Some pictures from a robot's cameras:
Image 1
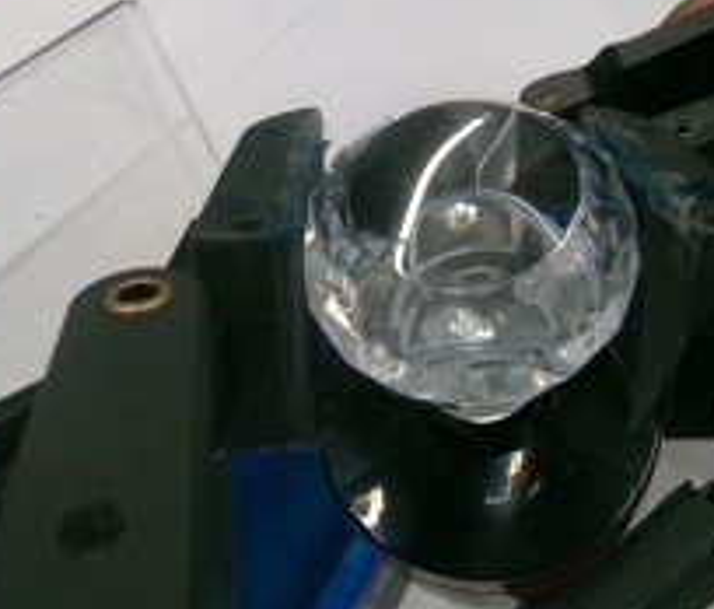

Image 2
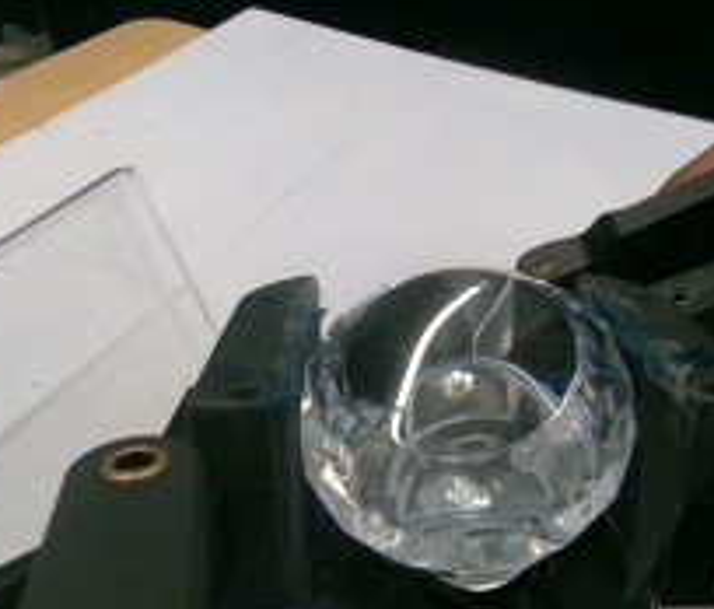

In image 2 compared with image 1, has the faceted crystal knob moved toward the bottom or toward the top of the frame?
toward the bottom

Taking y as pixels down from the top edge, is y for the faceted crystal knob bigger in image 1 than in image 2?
no

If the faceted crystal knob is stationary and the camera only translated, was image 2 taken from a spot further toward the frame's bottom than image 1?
no

